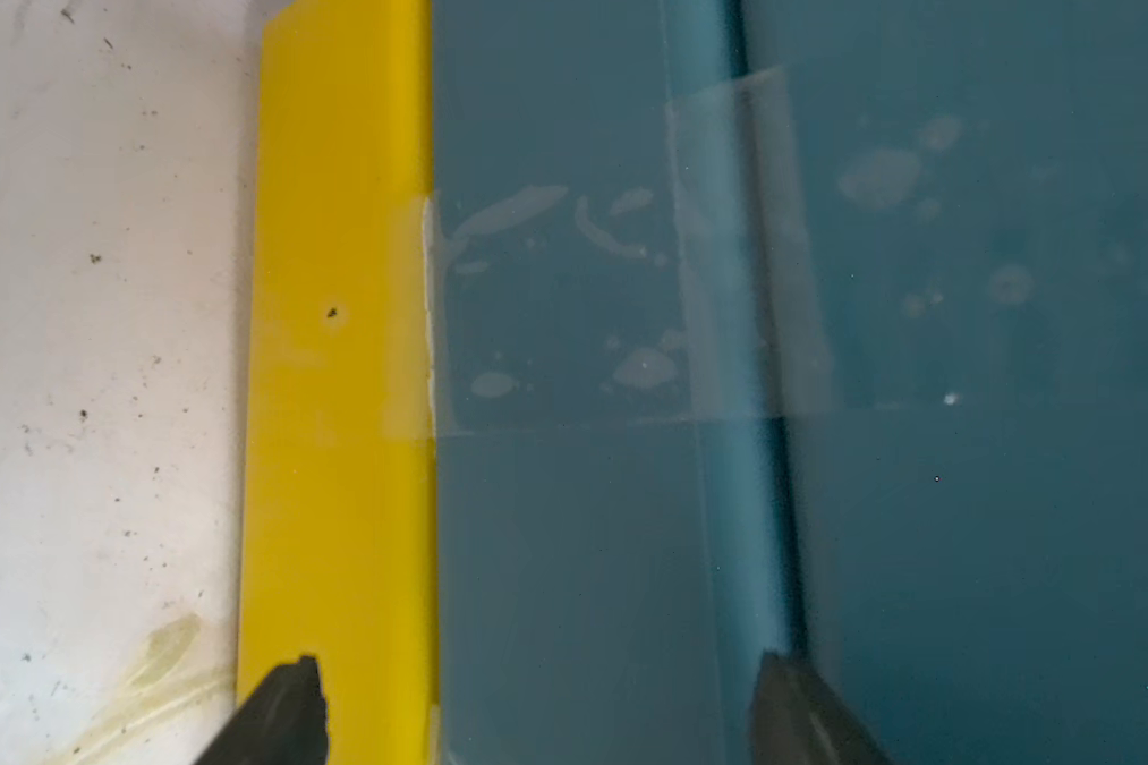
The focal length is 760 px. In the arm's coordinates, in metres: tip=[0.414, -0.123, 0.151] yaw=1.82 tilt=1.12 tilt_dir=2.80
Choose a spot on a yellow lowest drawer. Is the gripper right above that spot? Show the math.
Yellow lowest drawer: at (339, 417)
Spot straight below the gripper: (109, 658)
Gap right in the picture ≈ 0.020 m
Gap up in the picture ≈ 0.047 m
Picture right, in the arm's axes = (cos(yaw), sin(yaw)) = (cos(1.82), sin(1.82)) = (-0.247, 0.969)
Picture up, in the arm's axes = (-sin(yaw), cos(yaw)) = (-0.969, -0.247)
Move = gap right · picture right + gap up · picture up = 0.020 · (-0.247, 0.969) + 0.047 · (-0.969, -0.247) = (-0.050, 0.008) m
Goal = tip + move = (0.414, -0.123) + (-0.050, 0.008) = (0.364, -0.115) m
Distance to move = √((-0.050)² + 0.008²) = 0.051 m
Lined up (within 0.02 m)? 0.051 ≥ 0.02, so no
